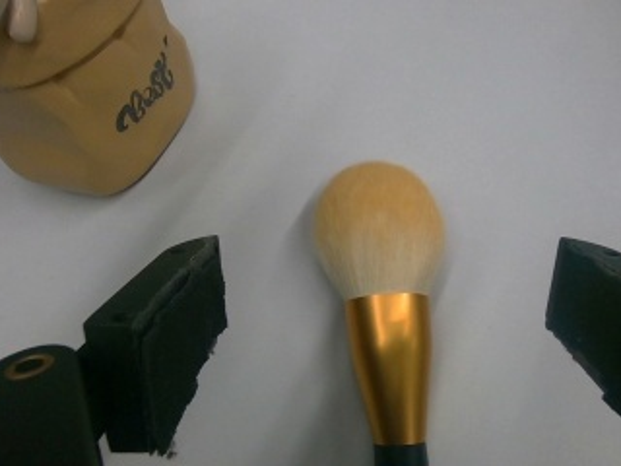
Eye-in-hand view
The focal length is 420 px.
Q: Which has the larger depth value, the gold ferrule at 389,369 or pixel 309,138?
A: Pixel 309,138
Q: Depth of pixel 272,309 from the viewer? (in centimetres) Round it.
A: 16 centimetres
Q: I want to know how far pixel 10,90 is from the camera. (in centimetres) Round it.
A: 13 centimetres
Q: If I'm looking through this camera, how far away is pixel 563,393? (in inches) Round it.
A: 6 inches
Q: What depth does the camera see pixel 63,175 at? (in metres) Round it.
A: 0.16 metres
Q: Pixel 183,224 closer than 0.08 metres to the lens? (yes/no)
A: No
